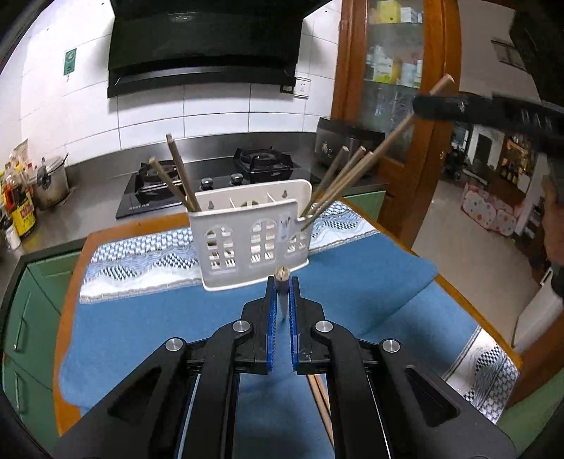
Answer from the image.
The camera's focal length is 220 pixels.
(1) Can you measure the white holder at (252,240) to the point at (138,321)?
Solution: Around 219 millimeters.
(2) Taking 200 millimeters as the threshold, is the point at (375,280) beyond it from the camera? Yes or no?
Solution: Yes.
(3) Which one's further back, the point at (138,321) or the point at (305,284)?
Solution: The point at (305,284).
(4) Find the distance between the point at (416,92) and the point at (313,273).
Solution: Around 974 millimeters.
